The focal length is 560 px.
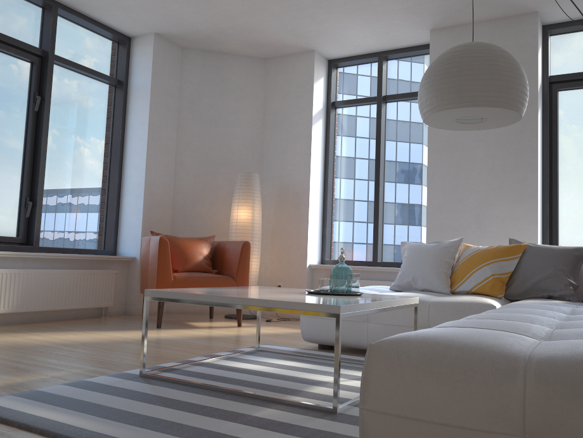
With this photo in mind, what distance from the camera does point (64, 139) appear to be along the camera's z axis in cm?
554

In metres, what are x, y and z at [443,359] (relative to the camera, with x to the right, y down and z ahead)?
(0.39, 0.36, 1.43)

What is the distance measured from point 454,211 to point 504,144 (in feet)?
2.48

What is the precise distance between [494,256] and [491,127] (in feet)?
3.64

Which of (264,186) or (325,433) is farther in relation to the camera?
(264,186)

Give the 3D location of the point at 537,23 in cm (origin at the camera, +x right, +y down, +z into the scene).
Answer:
(226, -179, 518)

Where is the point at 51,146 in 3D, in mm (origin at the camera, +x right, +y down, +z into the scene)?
(-2332, -703, 5398)

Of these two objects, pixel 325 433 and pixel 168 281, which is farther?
pixel 168 281

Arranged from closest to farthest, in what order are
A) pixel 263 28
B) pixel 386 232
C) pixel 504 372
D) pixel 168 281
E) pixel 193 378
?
pixel 504 372
pixel 193 378
pixel 168 281
pixel 263 28
pixel 386 232

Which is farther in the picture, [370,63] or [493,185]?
[370,63]

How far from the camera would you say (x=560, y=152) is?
17.8 feet

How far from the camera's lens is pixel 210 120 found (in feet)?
21.0

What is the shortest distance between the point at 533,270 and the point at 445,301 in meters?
0.80

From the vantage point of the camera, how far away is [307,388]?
272 cm

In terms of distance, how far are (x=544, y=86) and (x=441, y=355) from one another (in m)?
4.75

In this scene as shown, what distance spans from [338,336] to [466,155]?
358 centimetres

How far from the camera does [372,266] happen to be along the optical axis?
5.82 m

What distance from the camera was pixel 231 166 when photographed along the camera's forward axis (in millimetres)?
6439

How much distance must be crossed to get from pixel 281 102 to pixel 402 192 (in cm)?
172

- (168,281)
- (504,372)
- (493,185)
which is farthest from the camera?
(493,185)

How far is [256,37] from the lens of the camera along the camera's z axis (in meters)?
6.00

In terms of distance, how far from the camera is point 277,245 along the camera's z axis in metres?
6.33

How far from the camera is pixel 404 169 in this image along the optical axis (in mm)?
6166
